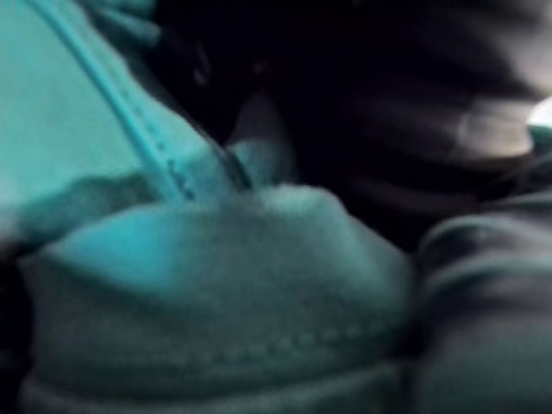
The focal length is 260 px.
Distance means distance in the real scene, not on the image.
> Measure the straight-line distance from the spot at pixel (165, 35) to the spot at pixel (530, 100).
4 inches
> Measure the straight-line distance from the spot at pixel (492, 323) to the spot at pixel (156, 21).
5 inches
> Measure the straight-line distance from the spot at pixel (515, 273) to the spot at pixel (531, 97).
2 inches
